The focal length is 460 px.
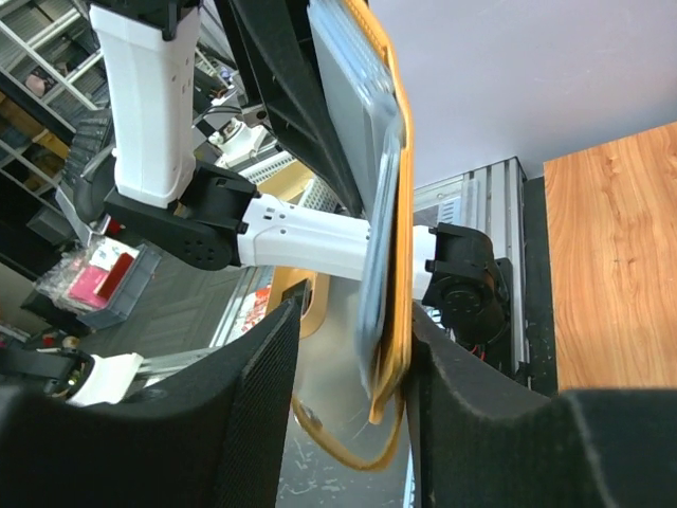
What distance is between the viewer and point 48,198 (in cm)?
436.5

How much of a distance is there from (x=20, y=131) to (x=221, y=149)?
3.759 meters

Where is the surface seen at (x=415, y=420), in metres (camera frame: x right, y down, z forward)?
(0.017, 0.037, 0.101)

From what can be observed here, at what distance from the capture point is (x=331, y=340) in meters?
0.689

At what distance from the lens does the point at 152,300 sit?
3263 millimetres

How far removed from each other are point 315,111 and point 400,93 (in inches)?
3.23

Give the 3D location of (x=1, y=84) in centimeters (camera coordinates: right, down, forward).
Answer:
(-264.6, -133.9, 373.2)

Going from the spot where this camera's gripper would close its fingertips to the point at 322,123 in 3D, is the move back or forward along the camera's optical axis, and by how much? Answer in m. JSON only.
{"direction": "forward", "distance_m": 0.058}

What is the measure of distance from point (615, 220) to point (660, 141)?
141mm

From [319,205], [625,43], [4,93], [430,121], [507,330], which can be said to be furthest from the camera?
[4,93]

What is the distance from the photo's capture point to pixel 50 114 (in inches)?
153.23

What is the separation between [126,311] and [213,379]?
11.882 feet

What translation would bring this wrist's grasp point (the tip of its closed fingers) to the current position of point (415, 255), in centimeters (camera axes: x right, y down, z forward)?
(7.3, -1.7, 30.1)

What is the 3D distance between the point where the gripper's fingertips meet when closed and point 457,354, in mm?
58

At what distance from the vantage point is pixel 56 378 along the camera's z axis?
0.863 metres

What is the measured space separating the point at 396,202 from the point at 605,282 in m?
0.465

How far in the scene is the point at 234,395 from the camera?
7.8 centimetres

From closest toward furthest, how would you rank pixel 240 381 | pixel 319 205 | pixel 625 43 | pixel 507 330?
1. pixel 240 381
2. pixel 507 330
3. pixel 625 43
4. pixel 319 205

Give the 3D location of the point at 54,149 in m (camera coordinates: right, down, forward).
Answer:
(-2.534, -0.934, 4.214)

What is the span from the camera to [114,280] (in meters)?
3.405

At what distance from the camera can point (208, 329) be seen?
2536 mm

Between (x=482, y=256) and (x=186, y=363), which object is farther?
(x=186, y=363)

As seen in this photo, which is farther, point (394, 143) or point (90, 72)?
point (90, 72)

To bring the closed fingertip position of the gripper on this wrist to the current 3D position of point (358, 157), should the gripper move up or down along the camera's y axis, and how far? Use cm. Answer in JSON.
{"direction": "up", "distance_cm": 5.7}

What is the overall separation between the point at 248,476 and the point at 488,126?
68.7 centimetres

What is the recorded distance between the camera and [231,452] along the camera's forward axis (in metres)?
0.075

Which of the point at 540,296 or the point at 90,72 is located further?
the point at 90,72
